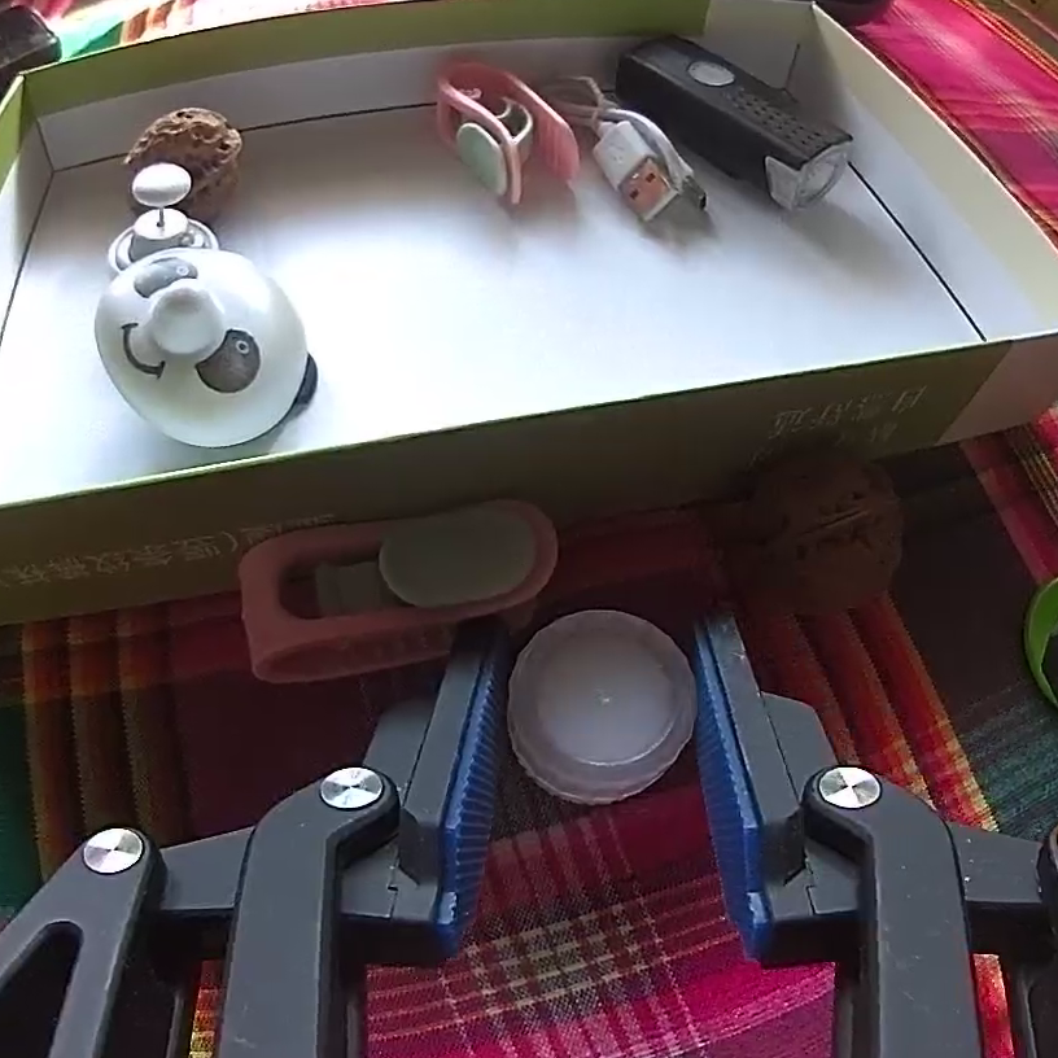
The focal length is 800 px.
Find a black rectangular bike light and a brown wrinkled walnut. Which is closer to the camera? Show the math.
Black rectangular bike light: at (733, 123), depth ≈ 19.3 cm
Brown wrinkled walnut: at (823, 532), depth ≈ 12.3 cm
Depths: 12.3 < 19.3
Closer: brown wrinkled walnut
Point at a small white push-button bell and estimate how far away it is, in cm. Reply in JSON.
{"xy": [158, 221], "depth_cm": 14.7}
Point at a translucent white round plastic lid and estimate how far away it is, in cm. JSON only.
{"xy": [599, 722], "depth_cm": 10.5}
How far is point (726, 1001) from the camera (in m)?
0.10
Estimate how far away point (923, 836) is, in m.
0.07
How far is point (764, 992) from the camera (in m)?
0.10
